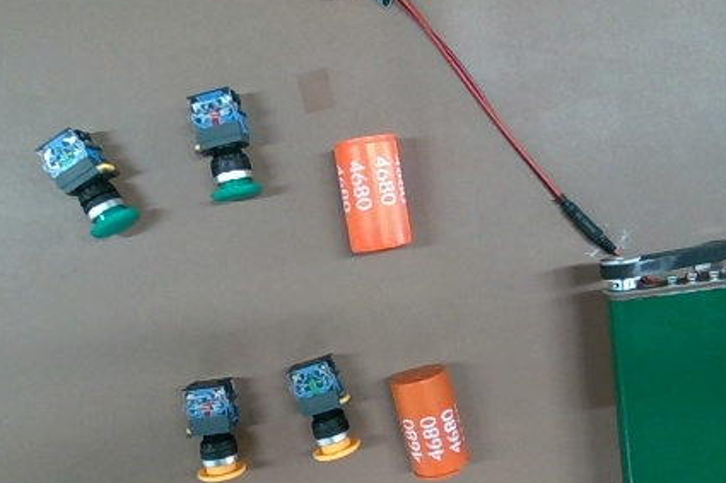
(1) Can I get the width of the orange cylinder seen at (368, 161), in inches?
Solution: 1.8 inches
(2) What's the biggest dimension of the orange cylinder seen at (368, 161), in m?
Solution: 0.081 meters
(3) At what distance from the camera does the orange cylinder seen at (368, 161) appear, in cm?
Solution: 46.9 centimeters
